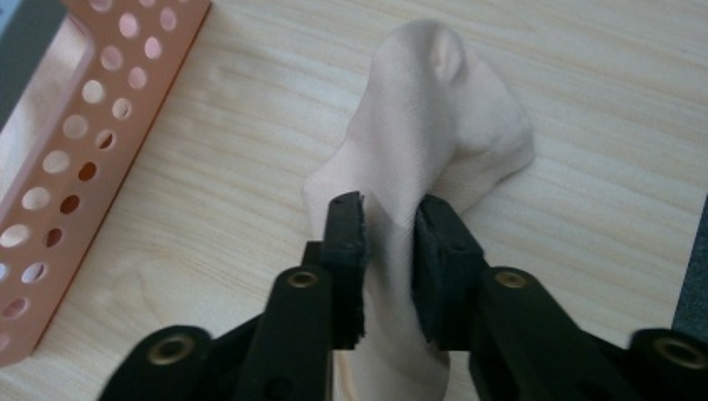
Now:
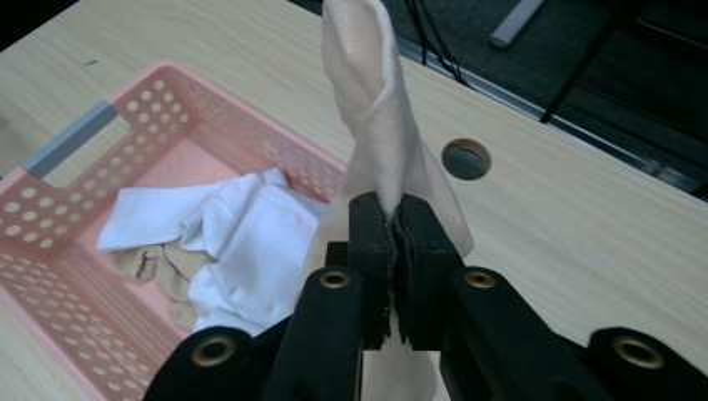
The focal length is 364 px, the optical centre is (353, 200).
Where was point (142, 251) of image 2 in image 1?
out of view
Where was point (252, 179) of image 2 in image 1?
out of view
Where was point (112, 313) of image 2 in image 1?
out of view
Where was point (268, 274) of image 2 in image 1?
out of view
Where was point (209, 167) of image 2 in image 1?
out of view
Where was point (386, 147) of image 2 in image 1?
moved
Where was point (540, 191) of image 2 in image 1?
out of view
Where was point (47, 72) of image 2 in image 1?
out of view
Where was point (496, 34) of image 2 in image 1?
out of view
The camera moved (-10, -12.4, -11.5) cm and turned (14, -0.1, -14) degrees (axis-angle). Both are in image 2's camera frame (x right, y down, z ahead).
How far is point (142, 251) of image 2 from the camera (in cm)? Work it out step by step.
Match in image 1: out of view, so can't triangulate
Estimated depth ~ 31.0 cm
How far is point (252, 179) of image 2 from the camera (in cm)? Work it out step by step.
Match in image 1: out of view, so can't triangulate
Estimated depth ~ 33.4 cm
